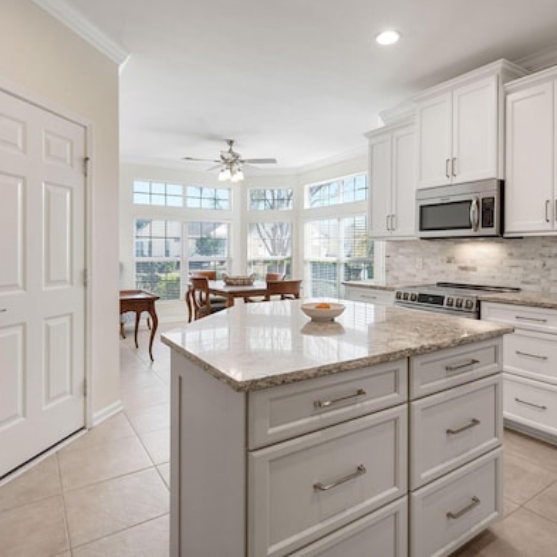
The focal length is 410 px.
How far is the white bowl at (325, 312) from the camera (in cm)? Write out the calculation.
Endpoints: (301, 309), (344, 309)
Real size ≈ 19.4 cm
Size in pixels = 344 − 301 = 43 px
Depth = focal length × real size / size in pixels = 410 × 19.4 / 43 = 185.0 cm
